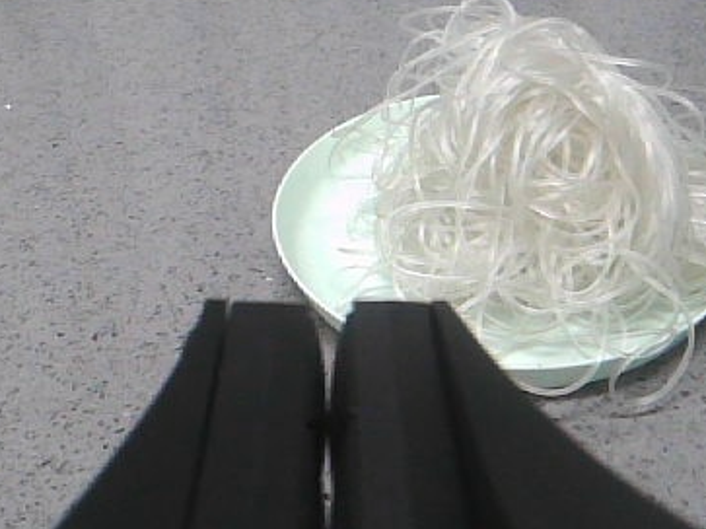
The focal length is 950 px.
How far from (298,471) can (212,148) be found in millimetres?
401

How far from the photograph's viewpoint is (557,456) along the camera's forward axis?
8.4cm

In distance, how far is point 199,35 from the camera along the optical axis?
1.910 feet

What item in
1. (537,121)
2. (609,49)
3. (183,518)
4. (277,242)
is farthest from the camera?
(609,49)

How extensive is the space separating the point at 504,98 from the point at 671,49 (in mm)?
265

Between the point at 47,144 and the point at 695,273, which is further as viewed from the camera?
the point at 47,144

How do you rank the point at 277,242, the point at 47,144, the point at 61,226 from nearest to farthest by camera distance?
1. the point at 277,242
2. the point at 61,226
3. the point at 47,144

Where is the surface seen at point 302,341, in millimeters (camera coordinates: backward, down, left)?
(-109, 9, 6)

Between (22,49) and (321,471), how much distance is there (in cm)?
54.7

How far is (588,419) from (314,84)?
0.266m

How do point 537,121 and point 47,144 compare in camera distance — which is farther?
point 47,144

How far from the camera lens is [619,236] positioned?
0.329 metres

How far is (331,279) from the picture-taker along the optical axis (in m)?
0.384

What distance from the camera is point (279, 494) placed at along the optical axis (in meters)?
0.085

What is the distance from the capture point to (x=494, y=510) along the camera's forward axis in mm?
78

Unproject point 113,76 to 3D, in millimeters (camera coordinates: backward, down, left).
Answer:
(-543, -109, 139)

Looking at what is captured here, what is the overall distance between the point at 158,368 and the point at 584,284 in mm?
156

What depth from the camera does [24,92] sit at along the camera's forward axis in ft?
1.747

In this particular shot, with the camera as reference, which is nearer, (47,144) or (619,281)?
(619,281)

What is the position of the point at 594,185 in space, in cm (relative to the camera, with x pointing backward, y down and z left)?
(-32.8, -2.7, -8.3)

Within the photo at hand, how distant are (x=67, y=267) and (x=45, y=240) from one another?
25 millimetres

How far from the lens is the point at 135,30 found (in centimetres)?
59.4

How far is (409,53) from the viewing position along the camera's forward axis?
0.555m
